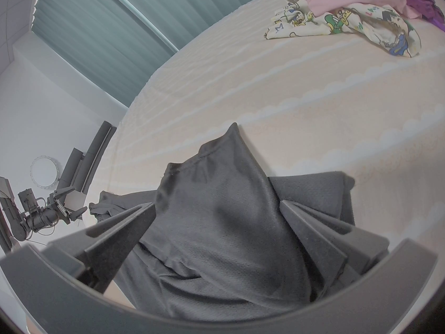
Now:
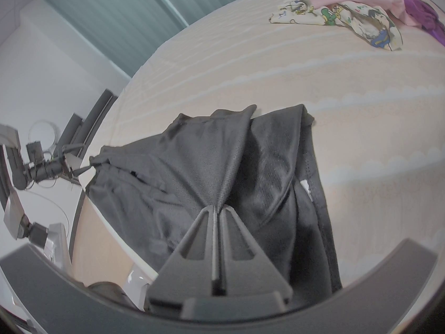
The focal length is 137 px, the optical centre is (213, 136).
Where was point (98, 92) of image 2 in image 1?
[97, 125]
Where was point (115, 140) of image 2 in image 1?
[114, 184]
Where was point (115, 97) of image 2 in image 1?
[114, 128]
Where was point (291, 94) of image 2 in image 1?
[317, 139]
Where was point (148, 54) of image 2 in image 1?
[142, 83]
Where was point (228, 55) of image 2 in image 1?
[224, 84]
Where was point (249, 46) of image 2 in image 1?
[249, 71]
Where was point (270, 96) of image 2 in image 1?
[289, 143]
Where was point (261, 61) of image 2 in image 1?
[268, 91]
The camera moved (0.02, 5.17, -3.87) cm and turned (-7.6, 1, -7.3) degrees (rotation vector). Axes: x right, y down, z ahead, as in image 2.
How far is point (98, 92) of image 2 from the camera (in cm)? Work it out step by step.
Same point in image 1: (97, 125)
Lens distortion: too large to triangulate
Depth ≈ 177.5 cm
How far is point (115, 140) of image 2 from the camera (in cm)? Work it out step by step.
Same point in image 1: (114, 184)
Lens distortion: too large to triangulate
Depth ≈ 43.6 cm
